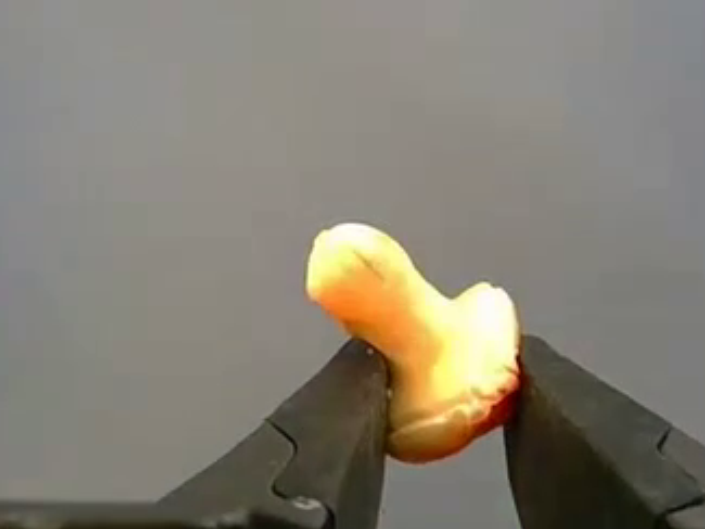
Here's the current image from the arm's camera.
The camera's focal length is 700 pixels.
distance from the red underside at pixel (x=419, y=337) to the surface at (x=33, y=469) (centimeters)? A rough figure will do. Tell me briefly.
Just about 19cm.

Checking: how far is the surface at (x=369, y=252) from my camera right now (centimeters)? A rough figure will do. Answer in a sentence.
Its depth is about 9cm.

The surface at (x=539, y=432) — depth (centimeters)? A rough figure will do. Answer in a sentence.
It's roughly 8cm from the lens.

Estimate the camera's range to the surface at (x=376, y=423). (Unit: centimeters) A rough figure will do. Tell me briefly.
Approximately 9cm.

